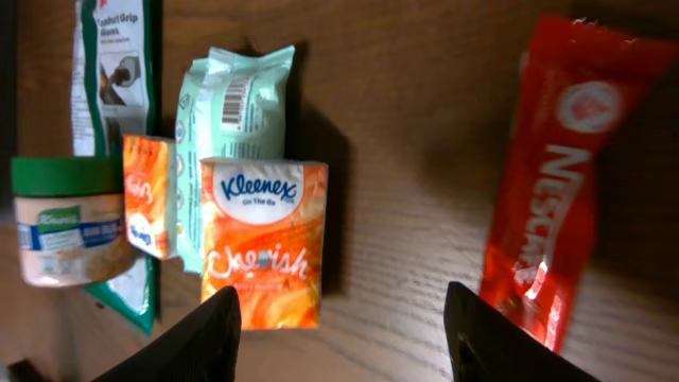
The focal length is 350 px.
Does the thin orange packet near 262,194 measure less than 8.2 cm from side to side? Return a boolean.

True

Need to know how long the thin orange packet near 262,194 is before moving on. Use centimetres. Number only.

7.0

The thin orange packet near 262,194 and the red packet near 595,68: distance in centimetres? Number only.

11.4

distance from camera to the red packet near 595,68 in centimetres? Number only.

9.2

